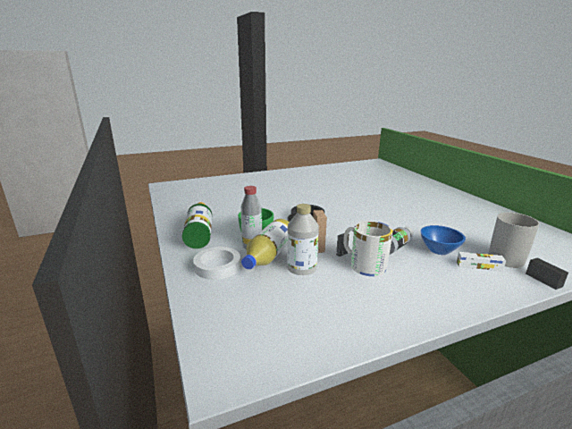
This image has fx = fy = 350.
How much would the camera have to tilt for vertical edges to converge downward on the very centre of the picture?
Approx. 66°.
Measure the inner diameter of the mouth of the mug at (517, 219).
Approx. 8.0 cm.
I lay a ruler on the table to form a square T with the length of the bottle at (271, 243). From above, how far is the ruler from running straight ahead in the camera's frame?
Approx. 65°.
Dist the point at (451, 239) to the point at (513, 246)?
Approx. 13.7 cm.
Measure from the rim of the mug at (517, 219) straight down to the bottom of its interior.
Approx. 10.0 cm.
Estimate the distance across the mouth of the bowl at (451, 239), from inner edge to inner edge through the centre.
Approx. 9.6 cm.
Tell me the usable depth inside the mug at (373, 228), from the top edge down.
Approx. 9.4 cm.
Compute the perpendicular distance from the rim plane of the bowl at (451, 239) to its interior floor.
Approx. 4.4 cm.
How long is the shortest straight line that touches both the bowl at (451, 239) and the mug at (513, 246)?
Approx. 5.9 cm.
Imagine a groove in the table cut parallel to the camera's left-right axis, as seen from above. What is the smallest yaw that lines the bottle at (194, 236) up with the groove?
Approx. 81°.
